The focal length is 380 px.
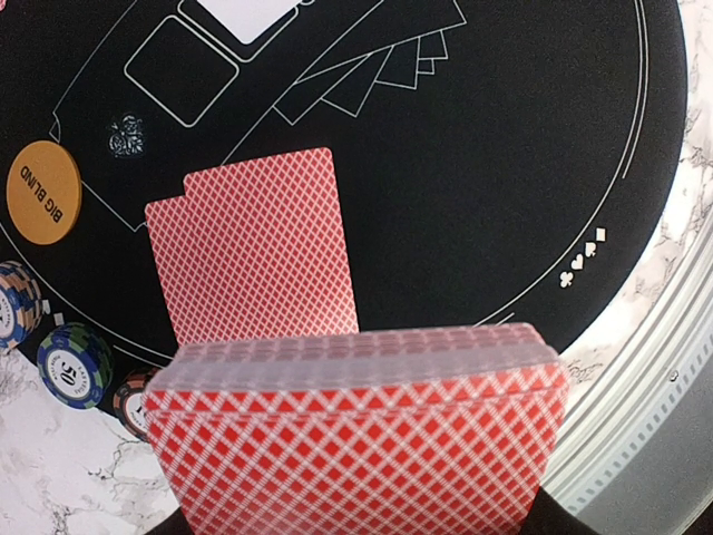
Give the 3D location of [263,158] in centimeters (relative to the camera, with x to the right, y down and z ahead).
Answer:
(-4.1, -4.7, 14.4)

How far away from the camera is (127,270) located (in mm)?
148

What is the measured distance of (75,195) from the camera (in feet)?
0.430

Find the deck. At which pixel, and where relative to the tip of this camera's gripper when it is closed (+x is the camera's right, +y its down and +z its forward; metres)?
(357, 447), offset (-0.002, -0.030, -0.046)

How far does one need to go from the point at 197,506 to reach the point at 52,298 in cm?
16.2

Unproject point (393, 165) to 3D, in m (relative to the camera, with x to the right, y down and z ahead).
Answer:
(0.013, -0.046, 0.153)

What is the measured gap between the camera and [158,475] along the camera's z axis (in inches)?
7.20

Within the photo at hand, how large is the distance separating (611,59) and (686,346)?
22.5 centimetres

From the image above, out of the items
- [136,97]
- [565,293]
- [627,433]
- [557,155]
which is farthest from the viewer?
[627,433]

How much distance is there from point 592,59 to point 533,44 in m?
0.039

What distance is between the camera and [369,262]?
163 millimetres

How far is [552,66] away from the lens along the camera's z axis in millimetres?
148

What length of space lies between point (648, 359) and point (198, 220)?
0.298 meters

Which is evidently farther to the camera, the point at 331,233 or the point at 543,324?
the point at 543,324

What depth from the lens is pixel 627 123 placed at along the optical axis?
161 millimetres

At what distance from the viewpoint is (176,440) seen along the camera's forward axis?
1.77 inches

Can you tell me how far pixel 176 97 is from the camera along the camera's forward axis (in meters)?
0.132

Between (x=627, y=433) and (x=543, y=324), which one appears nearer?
(x=543, y=324)
